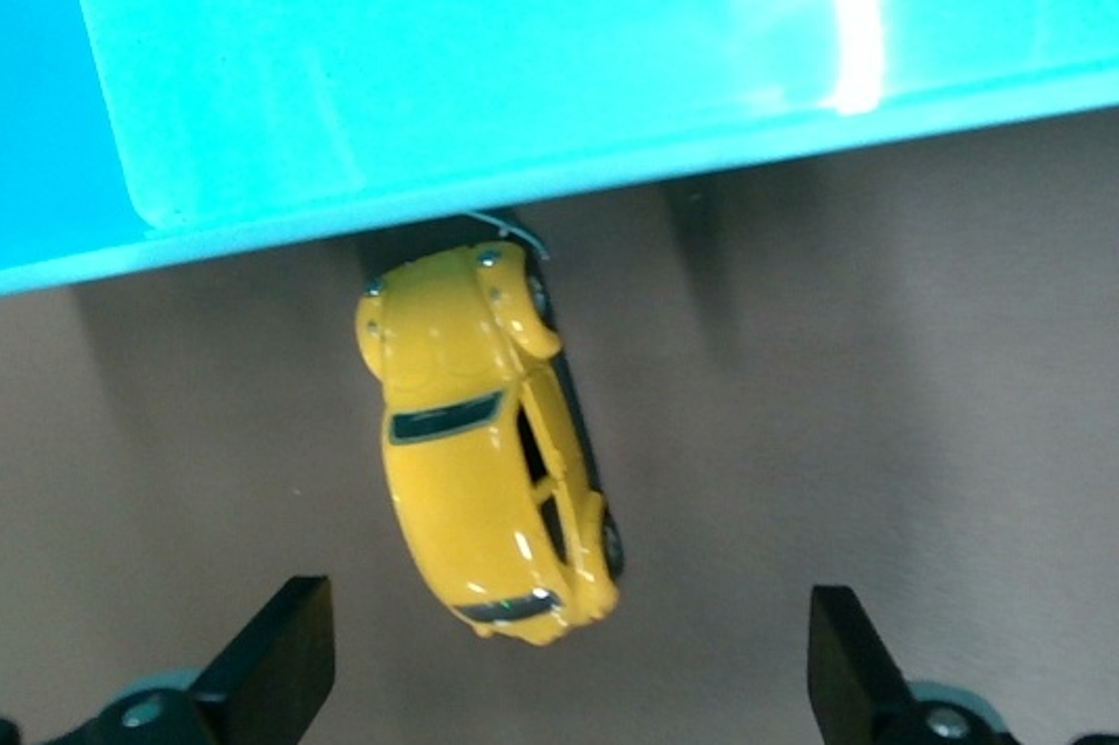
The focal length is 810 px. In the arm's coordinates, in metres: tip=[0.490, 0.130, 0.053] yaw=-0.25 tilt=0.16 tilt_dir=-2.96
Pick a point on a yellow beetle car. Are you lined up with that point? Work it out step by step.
Yellow beetle car: at (507, 524)
Where the gripper would land: (613, 528)
Gap right in the image ≈ -0.022 m
Gap up in the image ≈ 0.010 m
Image right, in the arm's axes = (cos(yaw), sin(yaw)) = (cos(-0.25), sin(-0.25)) = (0.969, -0.247)
Image up, in the arm's axes = (-sin(yaw), cos(yaw)) = (0.247, 0.969)
Move = gap right · image right + gap up · image up = -0.022 · (0.969, -0.247) + 0.010 · (0.247, 0.969) = (-0.019, 0.015) m
New position = tip + move = (0.490, 0.130) + (-0.019, 0.015) = (0.471, 0.145) m
Distance to move = √((-0.019)² + 0.015²) = 0.024 m
Lined up (within 0.02 m)? 0.024 ≥ 0.02, so no
